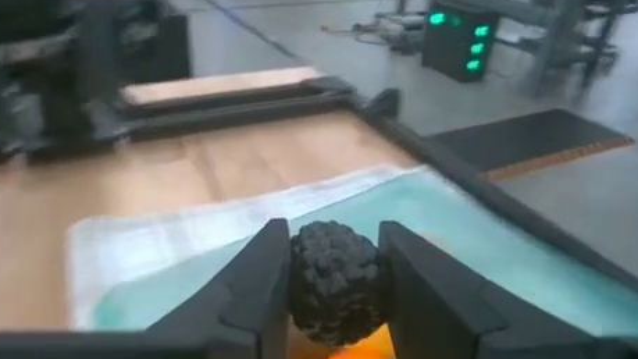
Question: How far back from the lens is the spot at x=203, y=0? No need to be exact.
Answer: 15 feet

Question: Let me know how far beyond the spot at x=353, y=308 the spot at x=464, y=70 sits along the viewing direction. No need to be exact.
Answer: 10 feet

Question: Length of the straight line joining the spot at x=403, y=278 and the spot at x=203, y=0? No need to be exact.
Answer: 16 feet

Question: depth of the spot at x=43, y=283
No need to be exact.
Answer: 1 foot

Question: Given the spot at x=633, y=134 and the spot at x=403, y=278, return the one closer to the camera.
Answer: the spot at x=403, y=278

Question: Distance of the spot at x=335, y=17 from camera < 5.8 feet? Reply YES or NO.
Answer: NO

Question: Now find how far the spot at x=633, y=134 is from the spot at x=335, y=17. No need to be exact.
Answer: 9 feet

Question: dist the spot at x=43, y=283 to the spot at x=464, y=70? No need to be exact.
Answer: 10 feet

